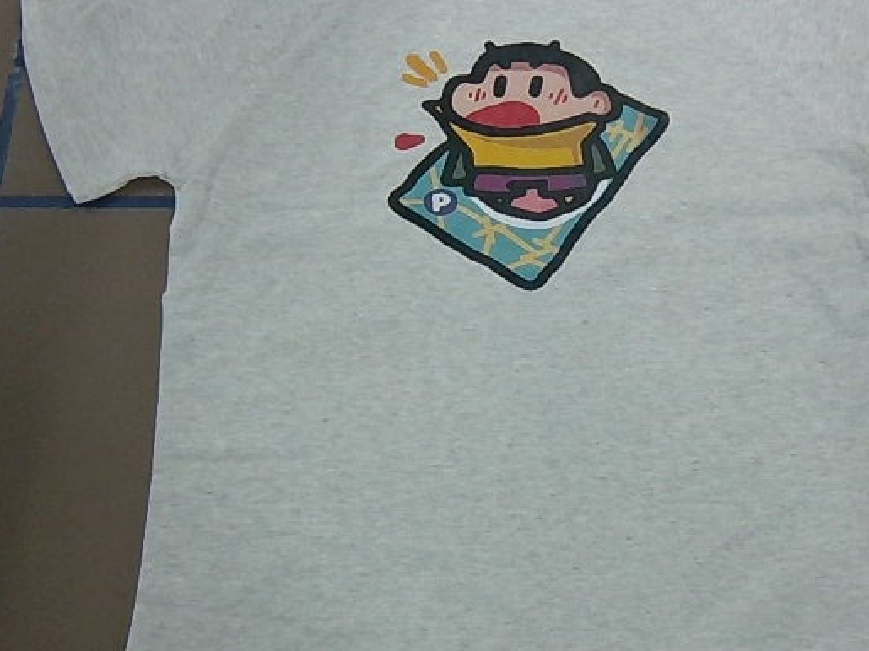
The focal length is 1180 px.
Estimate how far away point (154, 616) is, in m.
0.784
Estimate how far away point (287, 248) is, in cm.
88.1
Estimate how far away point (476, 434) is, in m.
0.829
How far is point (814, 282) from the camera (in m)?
0.873
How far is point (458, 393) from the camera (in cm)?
84.1
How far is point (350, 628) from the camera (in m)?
0.784
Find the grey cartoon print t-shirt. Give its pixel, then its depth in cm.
(527, 376), 84.5 cm
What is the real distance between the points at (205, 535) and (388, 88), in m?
0.371
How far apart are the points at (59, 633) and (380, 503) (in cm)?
22.5
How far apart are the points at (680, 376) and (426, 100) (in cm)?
30.0
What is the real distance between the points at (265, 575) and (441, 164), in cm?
33.2
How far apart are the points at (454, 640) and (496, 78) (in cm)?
43.4
